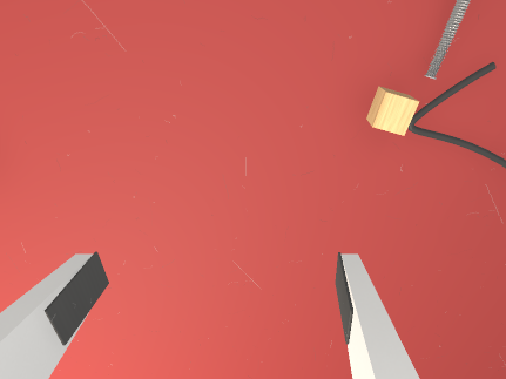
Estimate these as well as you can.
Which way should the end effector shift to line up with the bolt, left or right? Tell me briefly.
Right, I think.
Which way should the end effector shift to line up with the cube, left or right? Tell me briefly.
Right, I think.
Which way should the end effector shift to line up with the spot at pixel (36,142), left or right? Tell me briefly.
Left, I think.
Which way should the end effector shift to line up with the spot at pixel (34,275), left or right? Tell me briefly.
Left, I think.
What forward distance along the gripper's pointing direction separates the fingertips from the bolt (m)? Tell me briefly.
It's 0.176 m.
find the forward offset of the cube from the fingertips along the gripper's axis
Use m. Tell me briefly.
Close to 0.159 m.
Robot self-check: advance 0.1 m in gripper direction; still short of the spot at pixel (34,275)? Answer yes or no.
Yes
